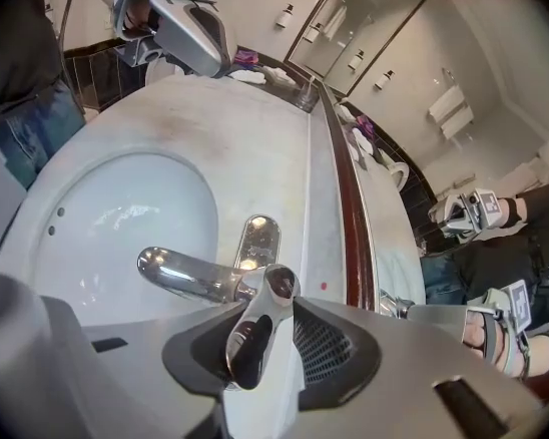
The spout at (x=178, y=274) — depth? Reply in plain English.

The estimated depth of the spout at (x=178, y=274) from the camera is 10.9 cm.

The spout at (x=178, y=274) from the point at (x=168, y=155), distance? Reply in plain English.

Between the spout at (x=178, y=274) and the point at (x=168, y=155), the distance is 27.2 cm.

What is the distance between the camera and the point at (x=410, y=206)? Reply in plain English.

The scene depth at the point at (x=410, y=206) is 126.2 cm.

How far from the camera would you say the point at (x=200, y=144) is? Reply in plain English.

From where the picture was taken, the point at (x=200, y=144) is about 28.8 cm away.

